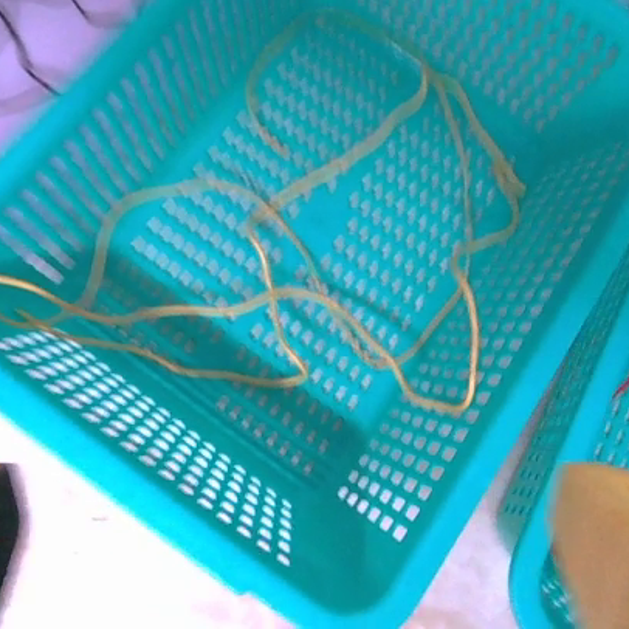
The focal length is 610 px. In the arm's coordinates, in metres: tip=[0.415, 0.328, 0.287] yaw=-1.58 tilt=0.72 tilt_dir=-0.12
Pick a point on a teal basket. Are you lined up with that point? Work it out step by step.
Teal basket: pixel (326, 496)
Where the gripper would land if it went straight down: (236, 444)
Error right in the picture ~ 0.051 m
Error up in the picture ~ -0.030 m
Picture right, in the arm's axes = (cos(yaw), sin(yaw)) = (cos(-1.58), sin(-1.58)) = (-0.009, -1.000)
Picture up, in the arm's axes = (-sin(yaw), cos(yaw)) = (1.000, -0.009)
Move = error right * picture right + error up * picture up = 0.051 * (-0.009, -1.000) + (-0.030) * (1.000, -0.009) = (-0.030, -0.051) m
Target = tip + move = (0.415, 0.328) + (-0.030, -0.051) = (0.385, 0.277) m
Length of the move = sqrt((-0.030)**2 + (-0.051)**2) = 0.059 m
Lined up (within 0.02 m)? 0.059 >= 0.02, so no
